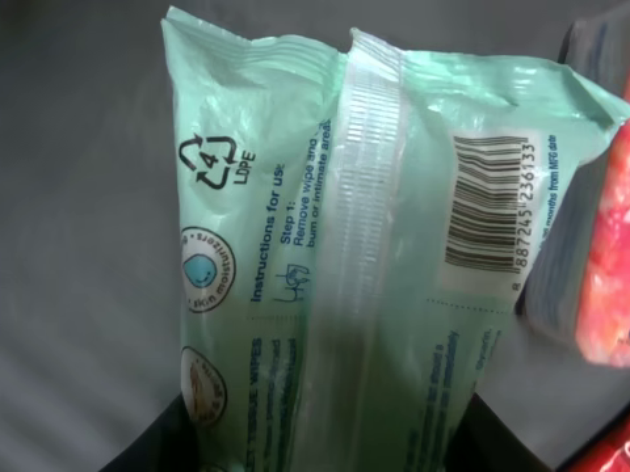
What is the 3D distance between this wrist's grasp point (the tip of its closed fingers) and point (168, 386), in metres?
0.042

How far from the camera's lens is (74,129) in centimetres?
9.4

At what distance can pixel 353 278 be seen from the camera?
7.6 centimetres

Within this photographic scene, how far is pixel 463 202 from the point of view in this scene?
7.4 cm

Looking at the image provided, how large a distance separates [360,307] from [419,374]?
1.5 cm

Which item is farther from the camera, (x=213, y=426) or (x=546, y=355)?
(x=546, y=355)

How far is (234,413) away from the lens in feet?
0.230

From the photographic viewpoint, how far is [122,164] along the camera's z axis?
0.316 ft

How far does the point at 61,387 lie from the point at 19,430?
1.5 cm

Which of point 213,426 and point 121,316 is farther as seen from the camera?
point 121,316

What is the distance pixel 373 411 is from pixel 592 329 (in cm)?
4.8

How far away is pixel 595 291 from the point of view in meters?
0.081

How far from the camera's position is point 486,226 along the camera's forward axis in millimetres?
73

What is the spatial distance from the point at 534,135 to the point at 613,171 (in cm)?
1.9

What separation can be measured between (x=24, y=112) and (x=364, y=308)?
0.270 feet

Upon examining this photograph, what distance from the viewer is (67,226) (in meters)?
0.098

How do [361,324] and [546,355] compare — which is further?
[546,355]

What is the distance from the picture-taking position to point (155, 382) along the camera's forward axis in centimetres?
10.6

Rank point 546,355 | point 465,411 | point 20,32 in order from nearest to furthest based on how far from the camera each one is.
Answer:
1. point 465,411
2. point 20,32
3. point 546,355

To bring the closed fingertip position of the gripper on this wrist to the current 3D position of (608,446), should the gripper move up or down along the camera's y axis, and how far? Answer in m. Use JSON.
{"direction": "down", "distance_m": 0.023}

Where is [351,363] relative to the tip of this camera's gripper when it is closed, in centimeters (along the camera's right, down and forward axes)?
(0.2, -1.1, -2.0)

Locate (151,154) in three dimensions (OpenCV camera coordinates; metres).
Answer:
(-0.036, -0.018, 0.097)

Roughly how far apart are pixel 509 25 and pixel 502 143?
43 mm

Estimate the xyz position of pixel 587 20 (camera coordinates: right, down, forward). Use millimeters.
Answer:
(63, -50, 94)

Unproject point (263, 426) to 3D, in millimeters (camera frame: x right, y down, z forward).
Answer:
(-9, 34, 76)

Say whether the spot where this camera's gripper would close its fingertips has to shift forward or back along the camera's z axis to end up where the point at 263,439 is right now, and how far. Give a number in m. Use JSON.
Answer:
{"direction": "back", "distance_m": 0.019}

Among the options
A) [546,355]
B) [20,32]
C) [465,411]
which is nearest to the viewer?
[465,411]
